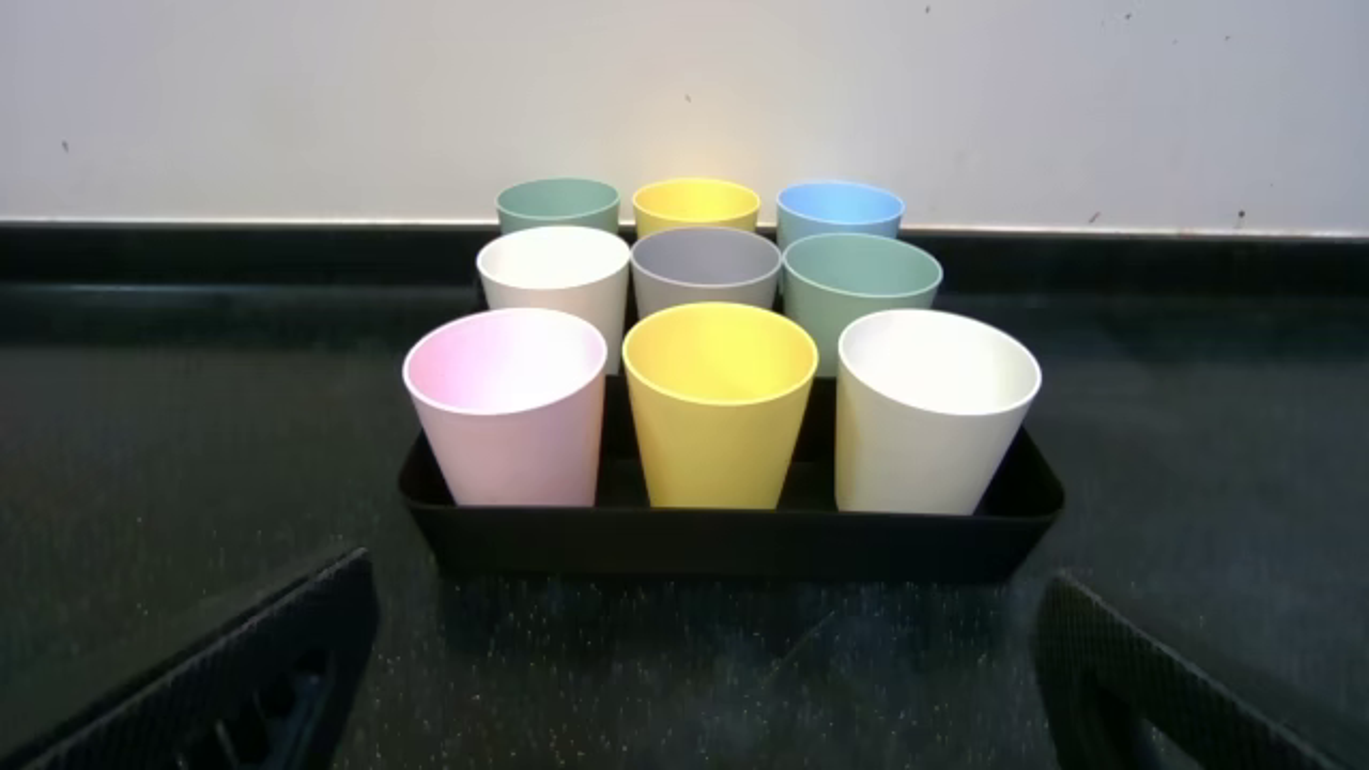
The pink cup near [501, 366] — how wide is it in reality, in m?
0.067 metres.
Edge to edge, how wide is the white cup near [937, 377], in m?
0.066 metres.
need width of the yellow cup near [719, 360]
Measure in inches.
2.5 inches.
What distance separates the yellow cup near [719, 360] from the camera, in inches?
12.0 inches.
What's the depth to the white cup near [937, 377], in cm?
29.8 centimetres.
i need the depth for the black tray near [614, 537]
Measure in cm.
27.2 centimetres.
